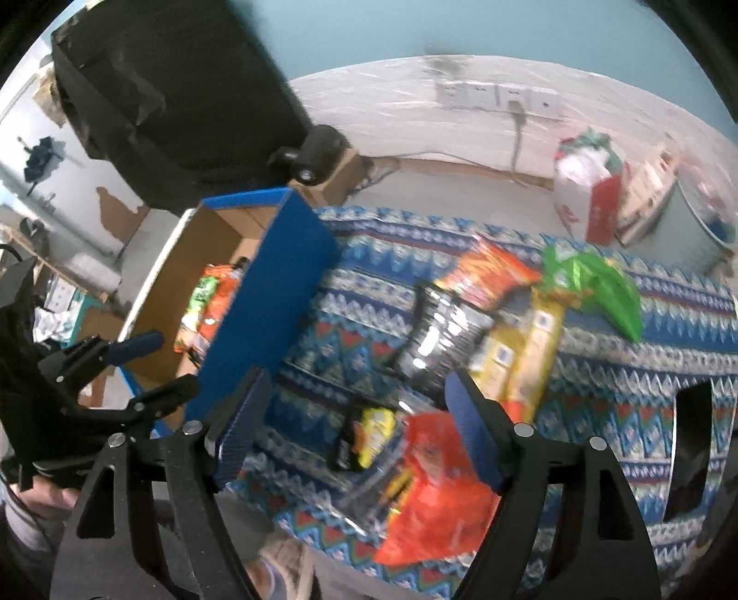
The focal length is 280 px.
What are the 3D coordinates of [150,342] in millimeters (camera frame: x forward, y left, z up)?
(185, 167, -35)

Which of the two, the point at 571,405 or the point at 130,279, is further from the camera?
the point at 130,279

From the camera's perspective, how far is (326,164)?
0.879m

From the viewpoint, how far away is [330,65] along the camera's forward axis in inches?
25.68

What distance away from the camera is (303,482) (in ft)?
0.837

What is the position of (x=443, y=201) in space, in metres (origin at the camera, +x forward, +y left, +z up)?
(0.828, -0.269, 0.302)

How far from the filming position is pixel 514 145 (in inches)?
25.40

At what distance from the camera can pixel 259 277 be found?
27.5 cm

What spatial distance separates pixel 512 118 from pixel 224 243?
30.25 inches

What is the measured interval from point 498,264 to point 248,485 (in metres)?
0.363

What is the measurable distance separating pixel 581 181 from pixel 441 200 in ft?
1.528

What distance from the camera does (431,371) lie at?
245mm

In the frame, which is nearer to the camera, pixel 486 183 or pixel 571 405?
pixel 571 405

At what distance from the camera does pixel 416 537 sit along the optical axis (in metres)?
0.160

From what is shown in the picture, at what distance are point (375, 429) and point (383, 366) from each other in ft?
0.238

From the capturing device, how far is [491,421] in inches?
2.94

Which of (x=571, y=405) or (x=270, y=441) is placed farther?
(x=270, y=441)

